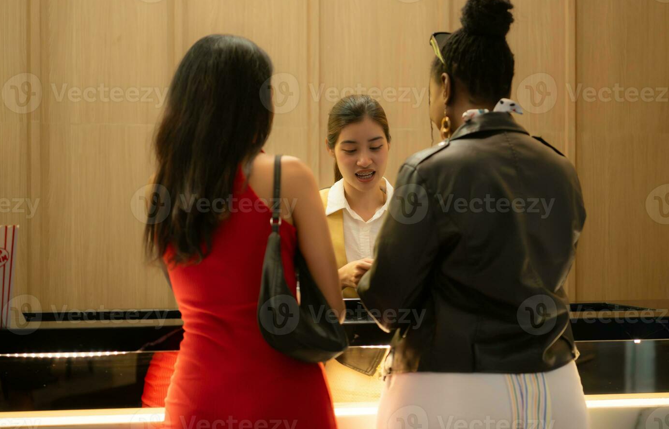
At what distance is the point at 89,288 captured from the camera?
3.96 meters

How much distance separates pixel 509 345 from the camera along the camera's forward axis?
126cm

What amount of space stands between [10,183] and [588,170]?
370 cm

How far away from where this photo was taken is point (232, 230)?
4.10 ft

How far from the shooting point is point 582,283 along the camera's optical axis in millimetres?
4512

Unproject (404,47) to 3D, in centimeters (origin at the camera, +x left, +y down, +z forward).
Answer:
(-45, -107, 425)

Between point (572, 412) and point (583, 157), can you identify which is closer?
point (572, 412)

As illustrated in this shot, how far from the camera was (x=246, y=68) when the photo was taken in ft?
4.20

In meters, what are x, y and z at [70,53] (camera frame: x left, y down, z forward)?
(1.58, -0.97, 3.94)

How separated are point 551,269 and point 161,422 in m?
0.97

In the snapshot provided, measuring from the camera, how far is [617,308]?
2.08 m

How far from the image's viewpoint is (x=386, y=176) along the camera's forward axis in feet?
14.1

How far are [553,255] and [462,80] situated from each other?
1.32 feet

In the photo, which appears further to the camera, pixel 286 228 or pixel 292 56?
pixel 292 56

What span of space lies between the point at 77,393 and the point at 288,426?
614 mm

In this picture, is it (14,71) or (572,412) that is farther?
(14,71)

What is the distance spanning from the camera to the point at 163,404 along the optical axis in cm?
157

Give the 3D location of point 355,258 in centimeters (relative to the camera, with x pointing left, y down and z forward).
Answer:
(-9, 19, 279)

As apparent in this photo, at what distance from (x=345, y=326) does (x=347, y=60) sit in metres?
2.88

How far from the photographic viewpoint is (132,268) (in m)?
4.00

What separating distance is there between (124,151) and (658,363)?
3189 millimetres
